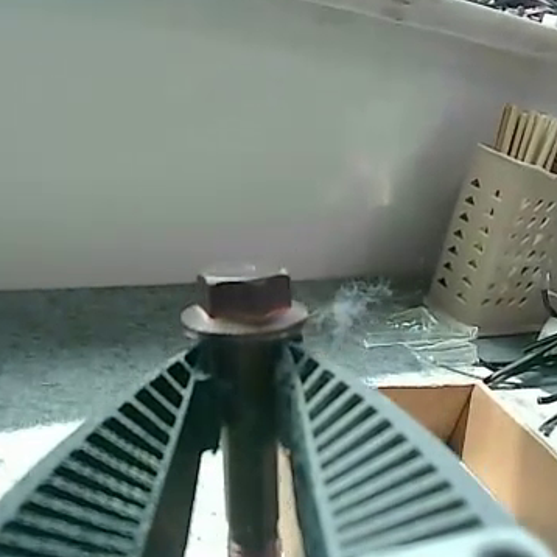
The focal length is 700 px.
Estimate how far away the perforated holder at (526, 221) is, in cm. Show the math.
True size ~ 14.7 cm
Edges: (497, 333), (549, 174)
Size in pixels = sqrt((549 - 497)**2 + (333 - 174)**2) = 167 px
Distance from the camera = focal length * true size / size in pixels = 700 * 14.7 / 167 = 61.6 cm
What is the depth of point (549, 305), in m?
0.648
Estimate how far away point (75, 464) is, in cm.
9.7
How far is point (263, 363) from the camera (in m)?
0.118
